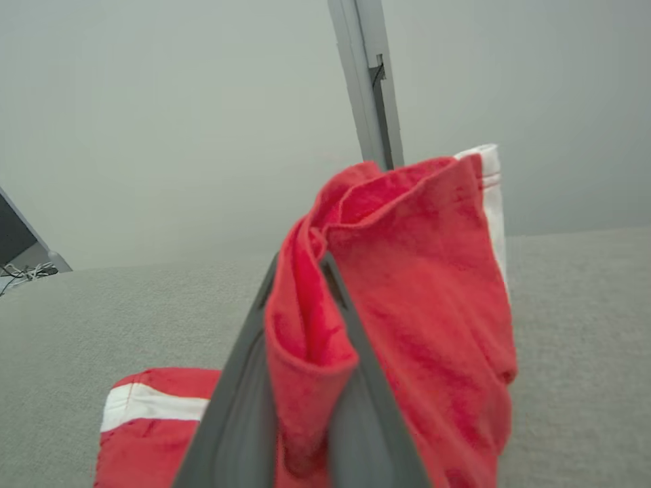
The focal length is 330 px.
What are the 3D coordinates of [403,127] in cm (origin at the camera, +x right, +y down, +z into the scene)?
(11.6, -17.5, 50.2)

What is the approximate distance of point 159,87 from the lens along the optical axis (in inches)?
21.72

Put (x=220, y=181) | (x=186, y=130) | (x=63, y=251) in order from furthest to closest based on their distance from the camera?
(x=63, y=251)
(x=220, y=181)
(x=186, y=130)

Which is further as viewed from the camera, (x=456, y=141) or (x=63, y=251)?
(x=63, y=251)

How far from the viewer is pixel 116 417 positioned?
152 mm

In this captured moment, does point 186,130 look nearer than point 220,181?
Yes

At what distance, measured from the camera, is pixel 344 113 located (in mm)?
510

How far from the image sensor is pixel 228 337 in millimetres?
261

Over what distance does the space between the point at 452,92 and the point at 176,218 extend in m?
0.595

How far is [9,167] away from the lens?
76.4cm

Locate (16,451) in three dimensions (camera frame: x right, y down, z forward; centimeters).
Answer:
(-22.2, 15.1, 21.6)

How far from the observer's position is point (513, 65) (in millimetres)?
424

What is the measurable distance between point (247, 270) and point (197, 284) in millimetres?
56

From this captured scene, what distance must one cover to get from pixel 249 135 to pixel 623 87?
52.5cm

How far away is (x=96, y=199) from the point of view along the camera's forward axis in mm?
754

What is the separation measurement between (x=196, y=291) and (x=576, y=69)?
52.2cm

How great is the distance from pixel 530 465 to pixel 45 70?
34.43 inches

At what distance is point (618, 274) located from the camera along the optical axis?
23.0 cm

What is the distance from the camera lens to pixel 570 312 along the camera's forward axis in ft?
0.698

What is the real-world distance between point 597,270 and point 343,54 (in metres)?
0.400

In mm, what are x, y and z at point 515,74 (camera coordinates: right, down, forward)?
(243, -219, 429)

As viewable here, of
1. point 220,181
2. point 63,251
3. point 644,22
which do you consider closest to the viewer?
point 644,22
